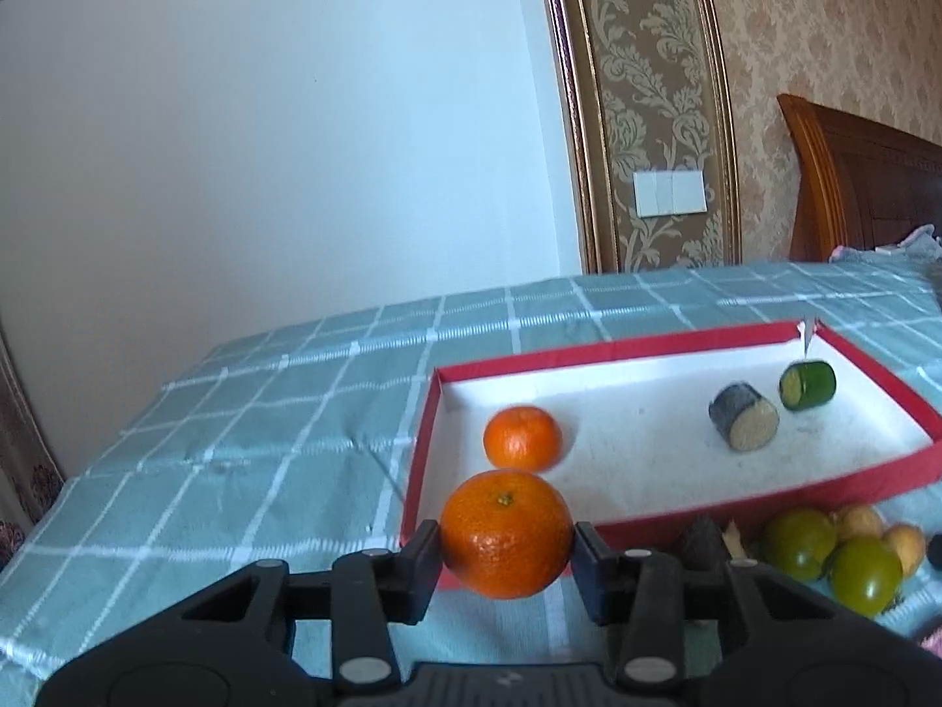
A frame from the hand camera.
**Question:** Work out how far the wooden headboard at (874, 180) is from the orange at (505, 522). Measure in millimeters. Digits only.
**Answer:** 1474

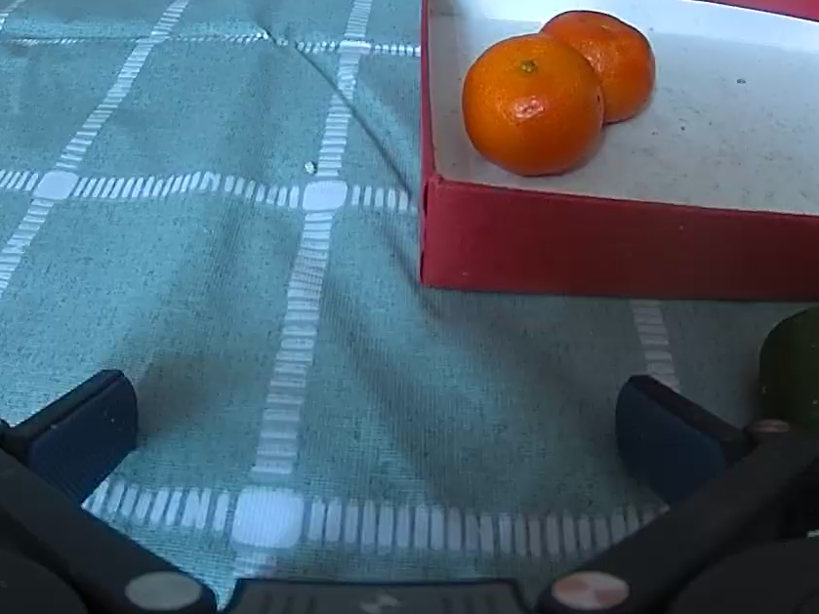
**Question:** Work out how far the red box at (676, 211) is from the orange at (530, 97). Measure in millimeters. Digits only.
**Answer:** 59

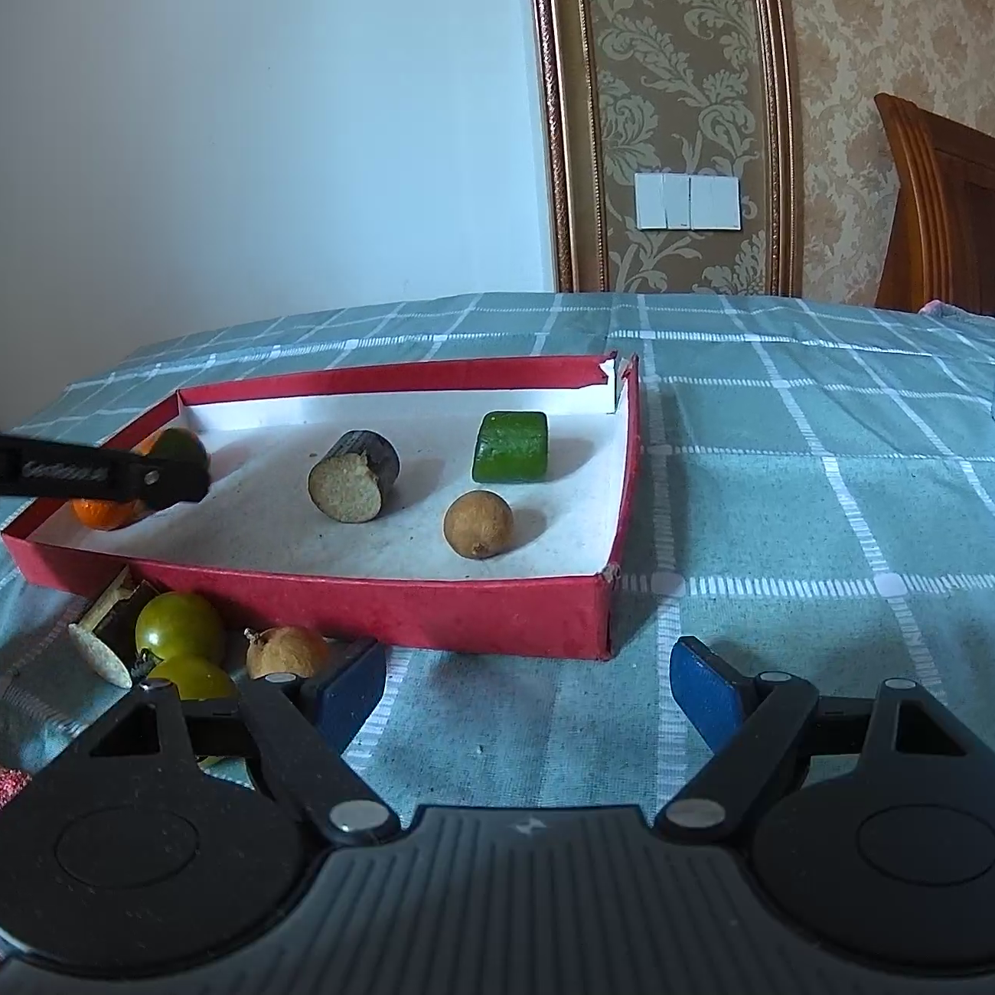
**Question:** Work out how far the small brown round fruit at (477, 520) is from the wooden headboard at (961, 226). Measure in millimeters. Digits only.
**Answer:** 1091

